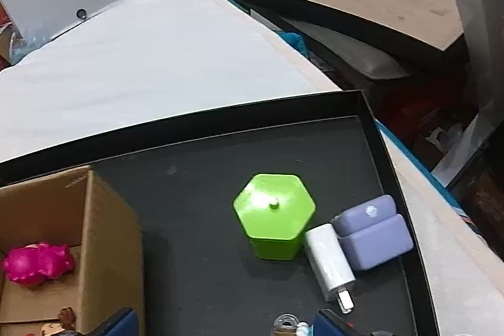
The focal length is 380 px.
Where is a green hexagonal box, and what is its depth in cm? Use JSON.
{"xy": [273, 221], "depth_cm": 26.1}
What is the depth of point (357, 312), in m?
0.266
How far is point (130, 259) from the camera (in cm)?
26.8
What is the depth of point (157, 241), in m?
0.325
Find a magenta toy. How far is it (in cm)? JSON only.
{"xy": [38, 263], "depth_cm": 29.1}
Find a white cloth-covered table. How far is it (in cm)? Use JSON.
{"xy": [138, 60], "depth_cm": 46.7}
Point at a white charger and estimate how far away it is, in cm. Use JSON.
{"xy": [329, 262], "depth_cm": 25.3}
